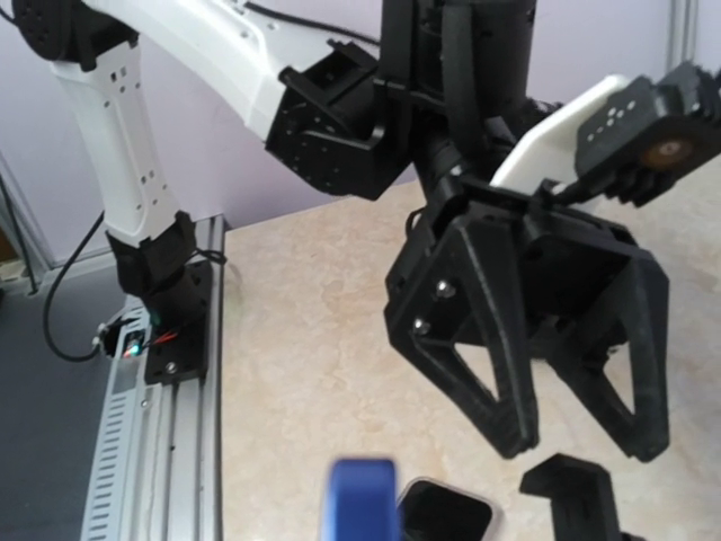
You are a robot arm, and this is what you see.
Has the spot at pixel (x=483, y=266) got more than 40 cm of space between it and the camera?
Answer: no
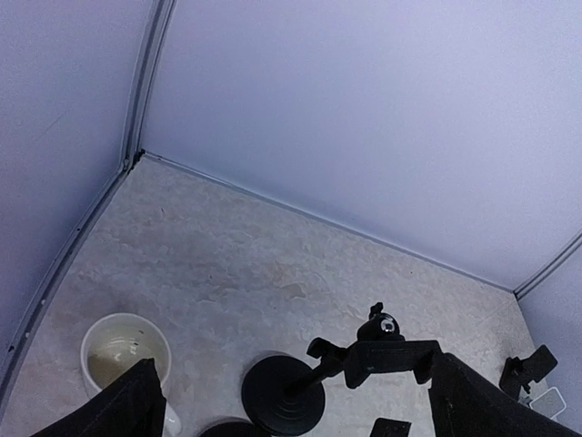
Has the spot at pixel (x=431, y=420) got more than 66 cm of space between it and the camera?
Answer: no
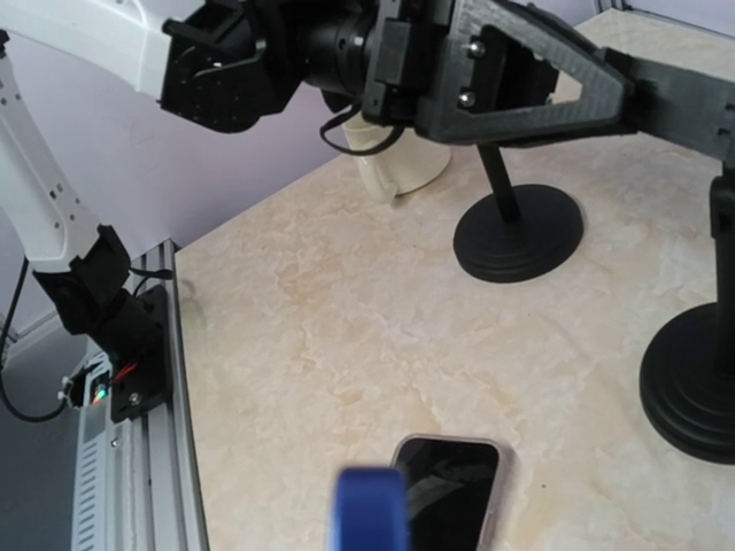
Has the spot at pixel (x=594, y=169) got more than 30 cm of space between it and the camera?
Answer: yes
